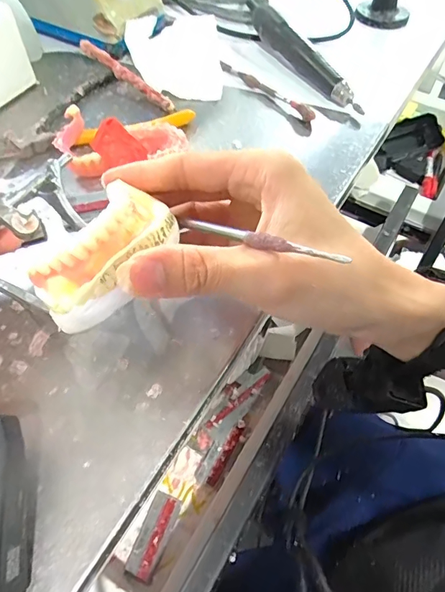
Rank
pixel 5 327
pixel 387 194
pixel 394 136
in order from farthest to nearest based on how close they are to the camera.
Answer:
pixel 394 136
pixel 387 194
pixel 5 327

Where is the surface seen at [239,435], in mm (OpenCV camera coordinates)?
(15, 122, 372)

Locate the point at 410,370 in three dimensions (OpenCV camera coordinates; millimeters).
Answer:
(106, 42, 235)

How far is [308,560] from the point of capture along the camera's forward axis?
0.320m

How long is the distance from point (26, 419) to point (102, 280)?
91mm

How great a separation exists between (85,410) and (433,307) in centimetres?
17.5

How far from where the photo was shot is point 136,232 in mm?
181

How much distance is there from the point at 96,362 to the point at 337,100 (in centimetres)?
31.3

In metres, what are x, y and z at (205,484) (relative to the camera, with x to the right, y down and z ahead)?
(-0.014, 0.155, 0.350)

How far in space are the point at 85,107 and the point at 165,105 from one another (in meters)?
0.068

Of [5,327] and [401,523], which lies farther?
[401,523]

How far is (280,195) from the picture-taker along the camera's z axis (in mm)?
188

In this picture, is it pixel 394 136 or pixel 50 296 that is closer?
pixel 50 296

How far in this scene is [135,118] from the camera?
371 millimetres

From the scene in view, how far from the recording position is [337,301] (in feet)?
0.583

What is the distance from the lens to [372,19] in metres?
0.492

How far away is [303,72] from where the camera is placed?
414mm

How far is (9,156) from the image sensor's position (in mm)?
327

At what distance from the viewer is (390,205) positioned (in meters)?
0.533

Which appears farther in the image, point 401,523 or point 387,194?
point 387,194

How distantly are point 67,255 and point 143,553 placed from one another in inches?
10.19

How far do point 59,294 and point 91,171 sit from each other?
0.156m

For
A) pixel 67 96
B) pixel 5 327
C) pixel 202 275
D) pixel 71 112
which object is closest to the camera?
pixel 202 275
